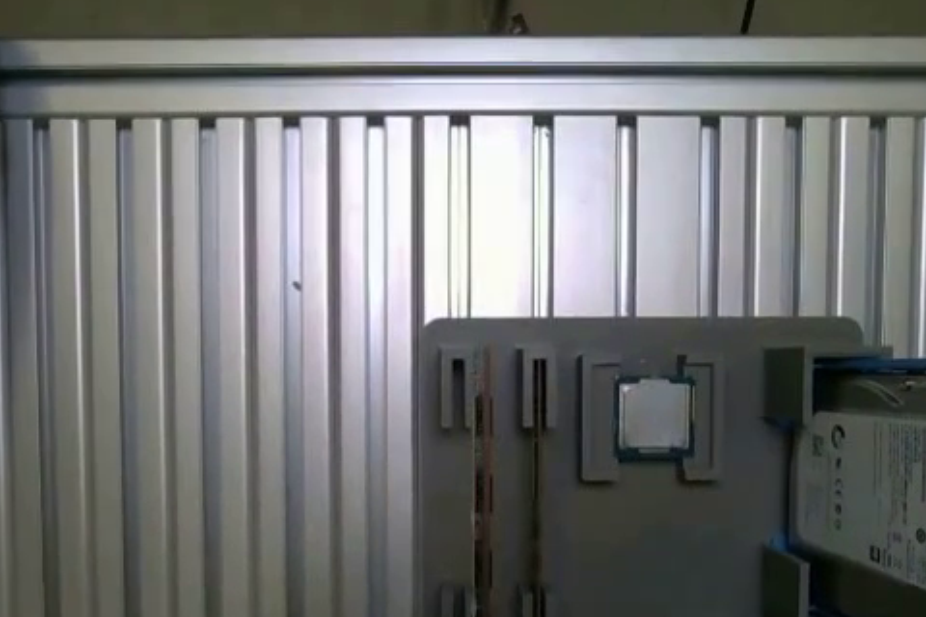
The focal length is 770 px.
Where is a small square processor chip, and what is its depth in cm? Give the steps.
Pixel: (654, 417)
Edges: (616, 415), (691, 418)
Apparent span = √((691 - 616)² + (418 - 415)²) = 75 px
Real span ≈ 3.4 cm
Distance = focal length × real span / apparent span = 770 × 3.4 / 75 = 34.9 cm
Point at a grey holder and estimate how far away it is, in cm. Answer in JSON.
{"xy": [639, 592], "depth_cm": 35.7}
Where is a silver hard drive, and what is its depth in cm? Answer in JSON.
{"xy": [907, 498], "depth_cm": 26.7}
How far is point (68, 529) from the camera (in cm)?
36.5
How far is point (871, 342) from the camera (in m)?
0.357
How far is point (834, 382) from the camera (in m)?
0.313
